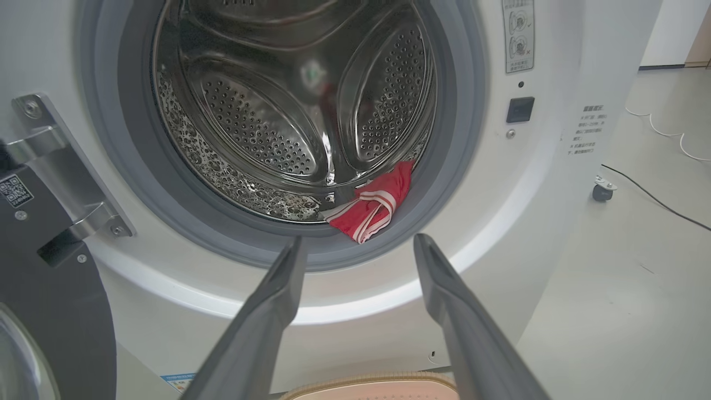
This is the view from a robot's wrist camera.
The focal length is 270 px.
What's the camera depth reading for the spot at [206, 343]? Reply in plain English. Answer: In this image, the depth of the spot at [206, 343] is roughly 15.1 in.
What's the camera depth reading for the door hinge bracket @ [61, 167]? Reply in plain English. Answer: In this image, the depth of the door hinge bracket @ [61, 167] is roughly 9.0 in.
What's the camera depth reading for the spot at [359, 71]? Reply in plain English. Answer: In this image, the depth of the spot at [359, 71] is roughly 19.6 in.
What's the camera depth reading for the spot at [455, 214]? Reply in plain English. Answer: In this image, the depth of the spot at [455, 214] is roughly 11.9 in.
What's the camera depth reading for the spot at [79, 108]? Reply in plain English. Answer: In this image, the depth of the spot at [79, 108] is roughly 8.2 in.
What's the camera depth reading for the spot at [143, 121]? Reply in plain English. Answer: In this image, the depth of the spot at [143, 121] is roughly 9.7 in.
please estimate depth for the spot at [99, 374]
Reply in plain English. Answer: From the lens, the spot at [99, 374] is about 8.9 in away.
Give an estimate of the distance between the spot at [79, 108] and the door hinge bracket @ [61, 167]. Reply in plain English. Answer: A string stretched from the spot at [79, 108] to the door hinge bracket @ [61, 167] would measure 2.5 in.
